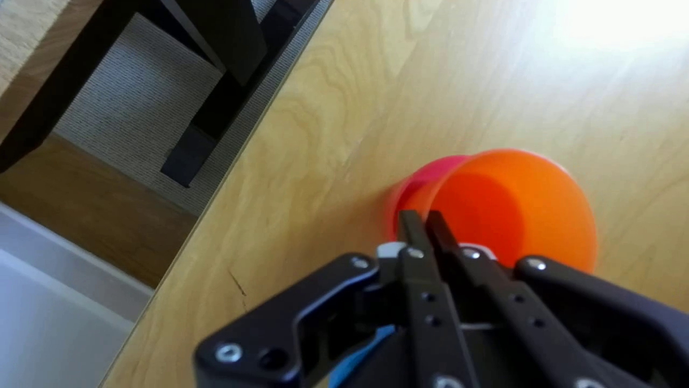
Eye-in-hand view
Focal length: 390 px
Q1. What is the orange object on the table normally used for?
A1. It looks like a cup, which is normally used for holding drinks.

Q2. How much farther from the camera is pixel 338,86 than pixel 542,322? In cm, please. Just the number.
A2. 19.4

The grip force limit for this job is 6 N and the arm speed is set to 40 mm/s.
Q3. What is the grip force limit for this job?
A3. The grip force limit is 6 N.

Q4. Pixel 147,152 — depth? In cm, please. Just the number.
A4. 101.6

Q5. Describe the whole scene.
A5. A black gripper reaches over a light wooden table toward an orange cup, with a pinkish-red cup-like object right beside it. Past the table edge there are dark furniture parts, a grey woven-looking surface and a whitish object in the lower left corner. A bright reflection shows on the table at the upper right.

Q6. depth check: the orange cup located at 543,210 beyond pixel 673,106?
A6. No.

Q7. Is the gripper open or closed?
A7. The gripper looks nearly closed, with its fingers close together.

